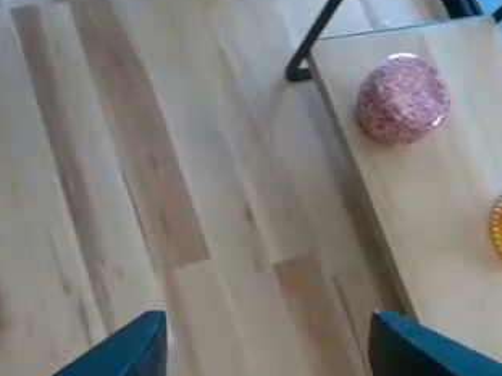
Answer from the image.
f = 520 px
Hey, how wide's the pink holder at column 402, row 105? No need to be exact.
About 0.07 m.
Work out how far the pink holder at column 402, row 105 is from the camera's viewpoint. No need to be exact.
Depth: 0.37 m.
